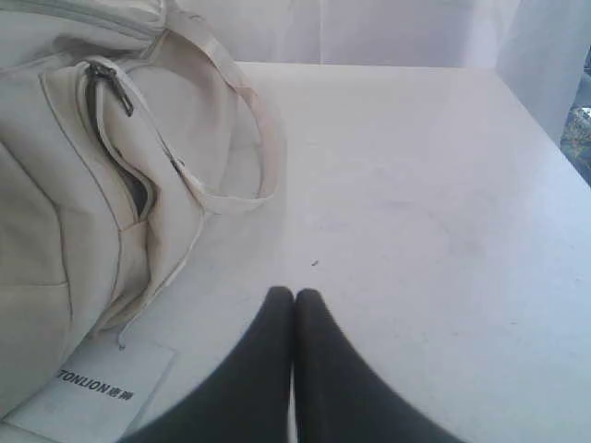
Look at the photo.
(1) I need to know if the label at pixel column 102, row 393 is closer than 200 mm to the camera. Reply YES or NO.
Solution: NO
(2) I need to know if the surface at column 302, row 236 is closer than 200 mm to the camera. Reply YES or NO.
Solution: NO
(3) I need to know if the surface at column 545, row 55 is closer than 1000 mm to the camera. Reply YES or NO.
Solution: YES
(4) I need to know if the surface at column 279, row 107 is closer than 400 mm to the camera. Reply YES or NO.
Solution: NO
